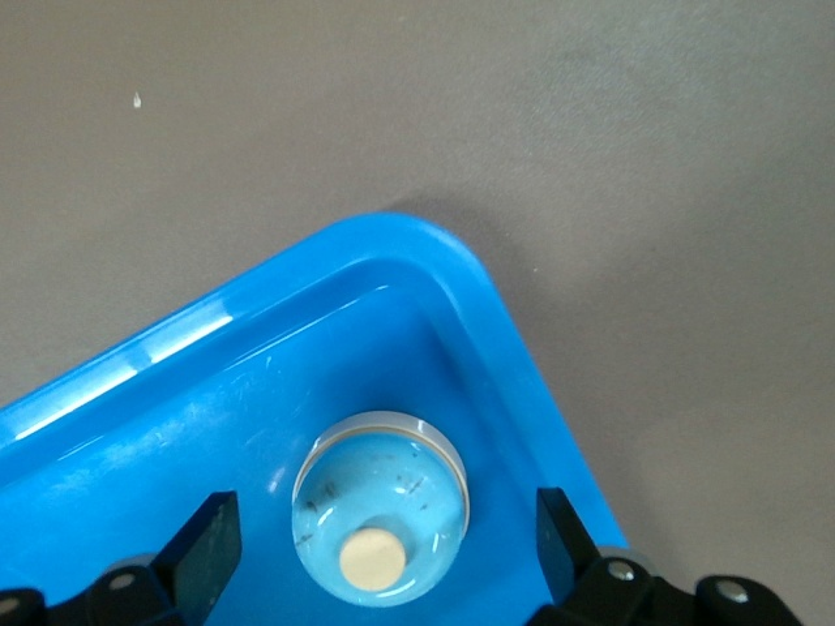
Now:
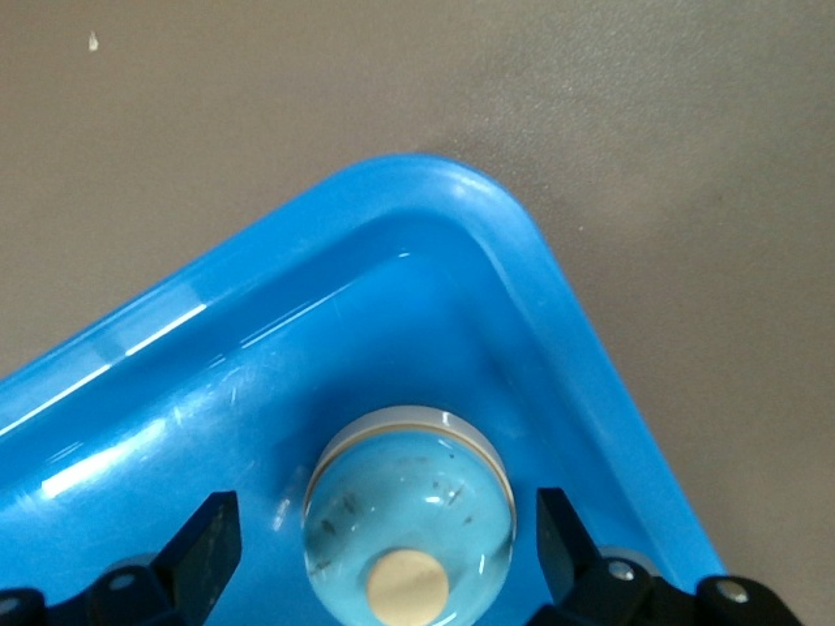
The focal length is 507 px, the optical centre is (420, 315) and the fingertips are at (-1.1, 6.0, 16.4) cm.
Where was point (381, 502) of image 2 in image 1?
[356, 489]
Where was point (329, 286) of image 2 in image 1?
[323, 311]
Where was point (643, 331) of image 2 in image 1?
[585, 357]
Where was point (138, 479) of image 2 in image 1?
[159, 461]
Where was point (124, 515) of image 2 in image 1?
[145, 491]
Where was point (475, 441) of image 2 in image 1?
[437, 442]
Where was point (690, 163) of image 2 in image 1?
[629, 219]
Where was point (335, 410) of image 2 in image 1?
[325, 411]
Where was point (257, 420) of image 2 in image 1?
[259, 417]
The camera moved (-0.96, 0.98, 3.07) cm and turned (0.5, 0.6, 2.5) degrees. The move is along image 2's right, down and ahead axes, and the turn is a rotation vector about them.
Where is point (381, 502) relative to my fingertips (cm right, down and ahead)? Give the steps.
In image 1: (356, 489)
Lens distortion: small
With the camera's turn undone = (356, 489) rotated by (-0.5, -0.6, -2.5) degrees = (358, 497)
Disparity in x = 358 - 381 = -23 px
Pixels from centre = 358 - 420 = -62 px
Depth = (focal length × move right - pixels from centre × move ahead) / disparity = (507 × (-0.96) - (-62) × 3.07) / (-23) = (-486.72 - (-190.34)) / (-23) = -296.38 / (-23) = 12.9 cm
Right of the camera = (x - centre x) × depth / focal length = (381 - 420) × 12.9 / 507 = -1.0 cm
Down from the camera = (y - centre y) × depth / focal length = (502 - 315) × 12.9 / 507 = 4.8 cm
Offset = (right, down, depth) - fingertips = (-1.0, 4.8, 12.9) - (-1.1, 6.0, 16.4) = (0.1, -1.2, -3.5) cm
If I closed now, would that point be between the fingertips? maybe
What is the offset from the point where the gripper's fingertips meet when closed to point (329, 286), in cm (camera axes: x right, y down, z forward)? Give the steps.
In image 1: (323, 311)
Lens distortion: small
With the camera's turn undone = (323, 311) rotated by (-0.5, -0.6, -2.5) degrees = (318, 320)
Disparity in y = 320 - 286 = 34 px
Pixels from centre = 320 - 315 = 5 px
Depth = (focal length × move down - pixels from centre × move ahead) / disparity = (507 × 0.98 - 5 × 3.07) / 34 = (496.86 - 15.35) / 34 = 481.51 / 34 = 14.2 cm
Right of the camera = (x - centre x) × depth / focal length = (329 - 420) × 14.2 / 507 = -2.5 cm
Down from the camera = (y - centre y) × depth / focal length = (286 - 315) × 14.2 / 507 = -0.8 cm
Offset = (right, down, depth) - fingertips = (-2.5, -0.8, 14.2) - (-1.1, 6.0, 16.4) = (-1.4, -6.8, -2.2) cm
If I closed now, would that point be between the fingertips? no
